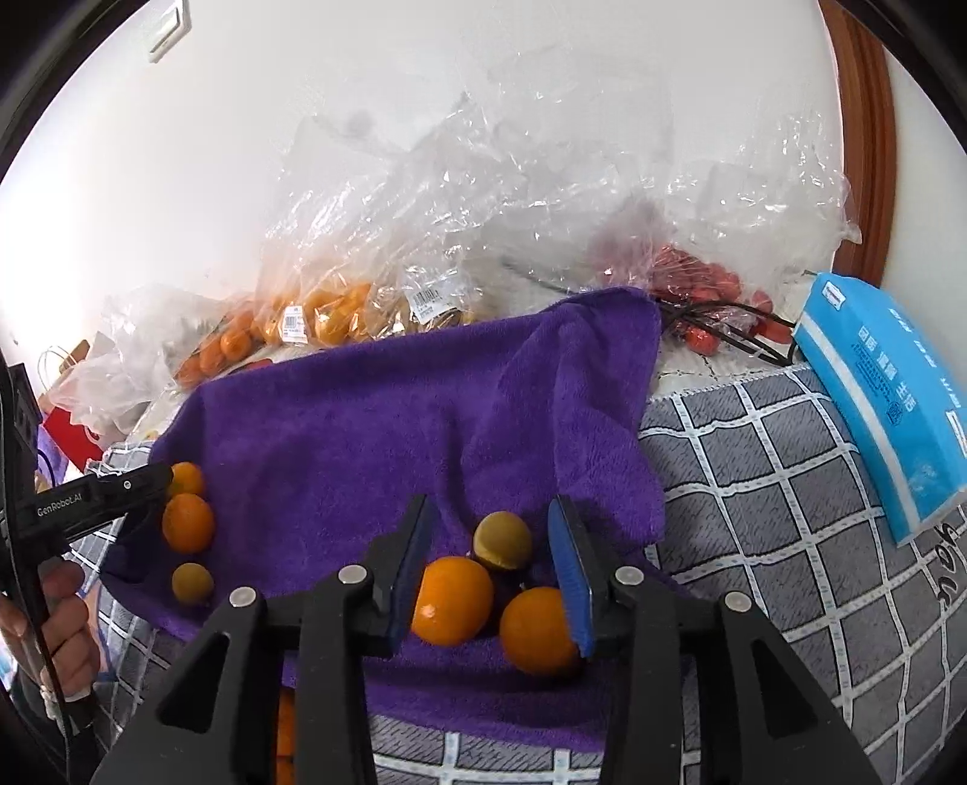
Input: For the slowest grab of the grey checked cloth at (774, 514), should the gripper parked at the left or right edge of the picture be used? Answer in JSON.
Output: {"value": "left"}
Input: In a right-to-left scan of the image, is the grey checked cloth at (774, 514) met before or after the midpoint? Answer in JSON.
Output: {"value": "before"}
